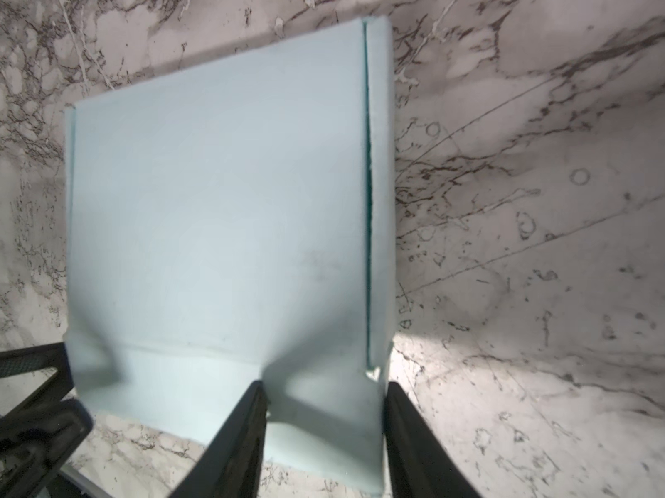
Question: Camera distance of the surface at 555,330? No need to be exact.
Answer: 110 mm

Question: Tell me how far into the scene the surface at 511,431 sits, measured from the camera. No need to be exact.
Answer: 122 mm

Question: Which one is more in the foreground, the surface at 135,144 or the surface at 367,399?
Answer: the surface at 367,399

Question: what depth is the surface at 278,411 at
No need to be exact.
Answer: 96 mm

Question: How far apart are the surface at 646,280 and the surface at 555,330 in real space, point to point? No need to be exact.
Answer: 31 mm

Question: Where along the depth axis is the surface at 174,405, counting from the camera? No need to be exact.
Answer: 114 mm

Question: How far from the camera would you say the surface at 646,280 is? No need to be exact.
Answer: 98 mm

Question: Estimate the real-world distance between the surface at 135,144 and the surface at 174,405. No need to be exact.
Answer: 103 mm

